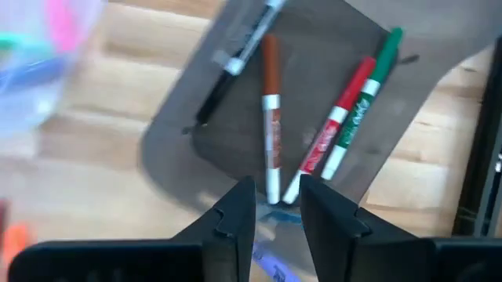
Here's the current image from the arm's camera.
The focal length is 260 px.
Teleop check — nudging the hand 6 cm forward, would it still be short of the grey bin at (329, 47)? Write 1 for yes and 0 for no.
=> 1
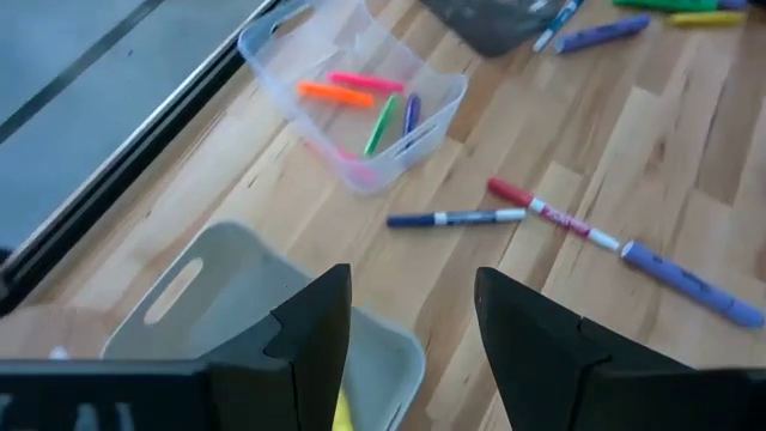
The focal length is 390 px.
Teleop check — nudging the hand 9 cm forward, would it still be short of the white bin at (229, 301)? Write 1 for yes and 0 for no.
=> 1
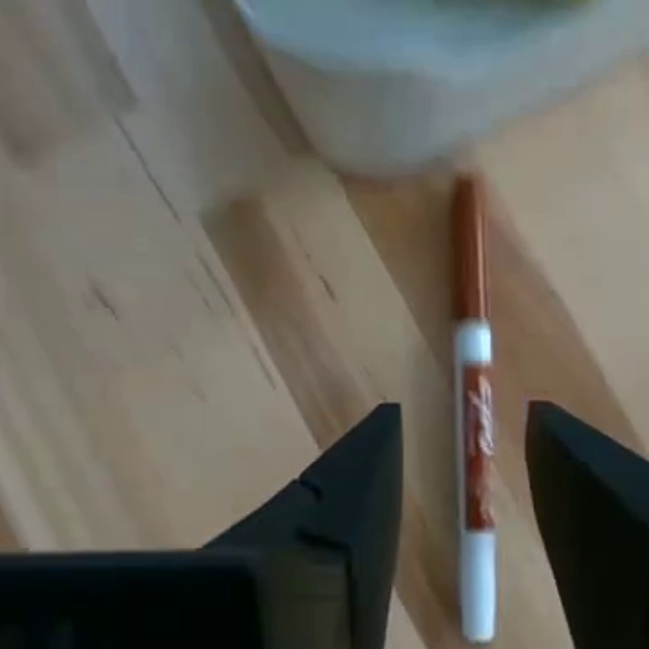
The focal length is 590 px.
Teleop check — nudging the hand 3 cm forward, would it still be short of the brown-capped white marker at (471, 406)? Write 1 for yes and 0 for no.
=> 1
